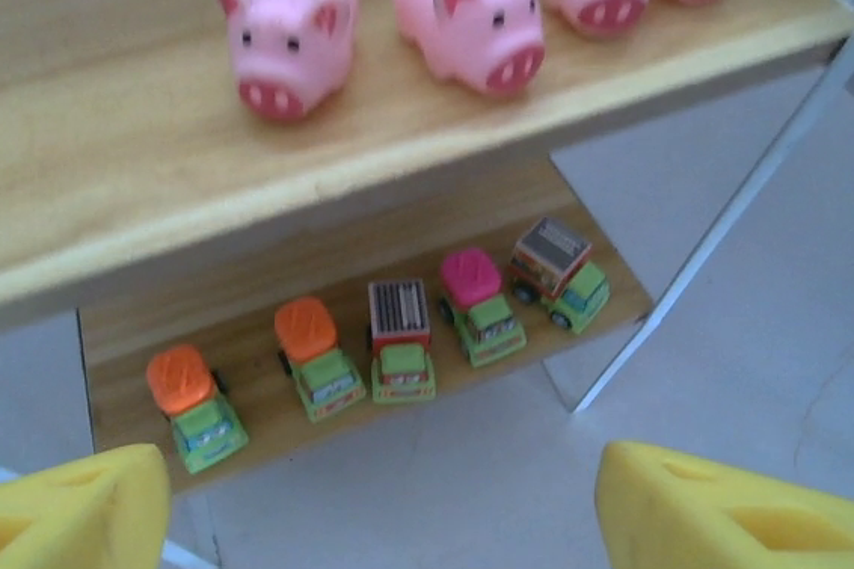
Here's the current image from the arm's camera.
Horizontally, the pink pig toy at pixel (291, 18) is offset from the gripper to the left.
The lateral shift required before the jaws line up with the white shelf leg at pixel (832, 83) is one hundred thirty-seven millimetres to the right.
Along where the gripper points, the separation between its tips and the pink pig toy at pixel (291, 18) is seventy-five millimetres.
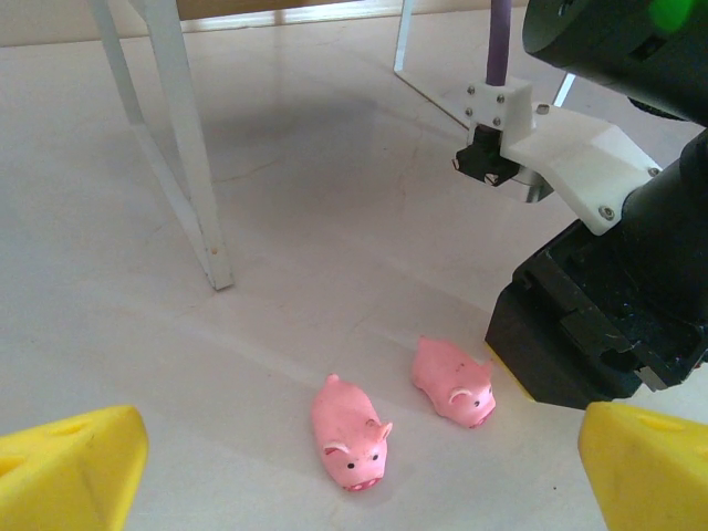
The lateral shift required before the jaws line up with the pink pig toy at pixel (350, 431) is four millimetres to the left.
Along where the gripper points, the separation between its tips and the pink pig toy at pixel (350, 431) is seventy millimetres.
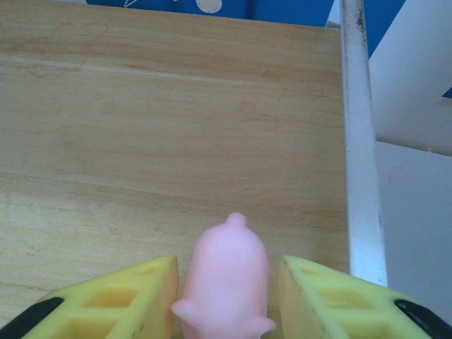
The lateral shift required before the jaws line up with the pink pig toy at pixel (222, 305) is two millimetres to the left.
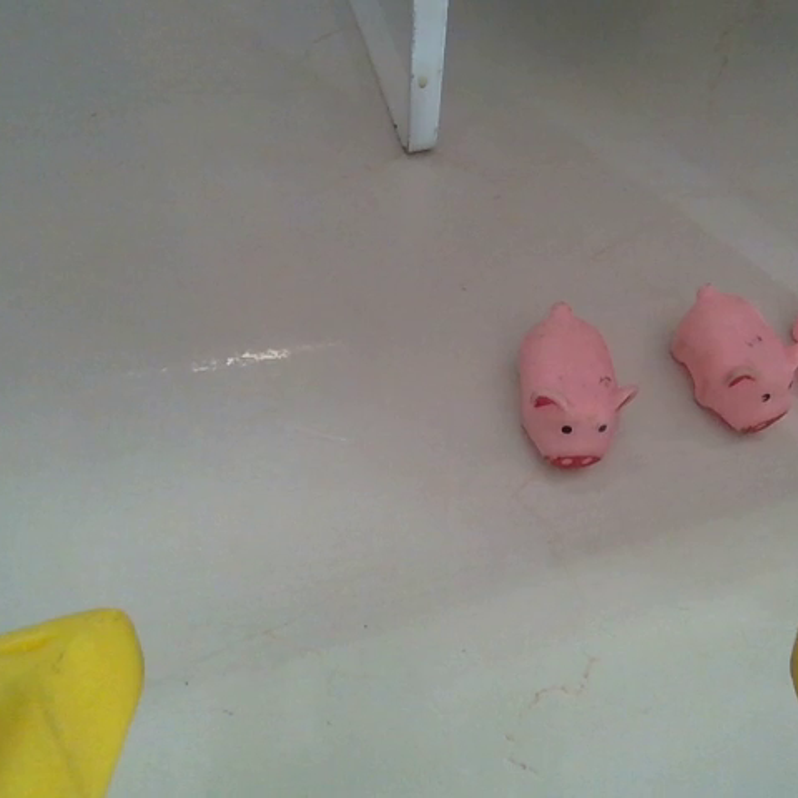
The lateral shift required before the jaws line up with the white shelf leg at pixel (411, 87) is eighteen millimetres to the left.
